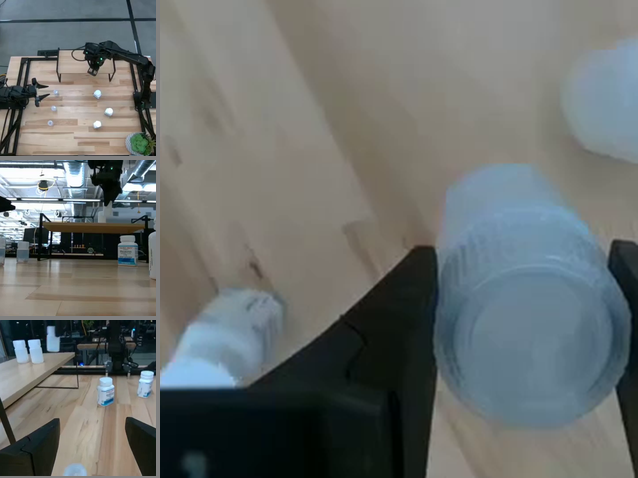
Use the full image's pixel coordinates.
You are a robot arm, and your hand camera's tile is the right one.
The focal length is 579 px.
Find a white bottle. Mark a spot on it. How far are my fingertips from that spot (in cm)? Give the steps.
Where the fingertips would meet: pixel (503, 272), depth ≈ 10.9 cm
White bottle: pixel (527, 320), depth ≈ 8.5 cm
Ahead = object depth - fingertip depth = 8.5 - 10.9 = -2.4 cm
Right of the fingertips ≈ 0.1 cm
Down from the fingertips ≈ 0.3 cm
Straight-line distance = √(ahead² + right² + down²) = √((-2.4)² + 0.1² + 0.3²) = 2.4 cm
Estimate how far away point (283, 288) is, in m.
0.32
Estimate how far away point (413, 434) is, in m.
0.08
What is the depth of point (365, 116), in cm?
31.2
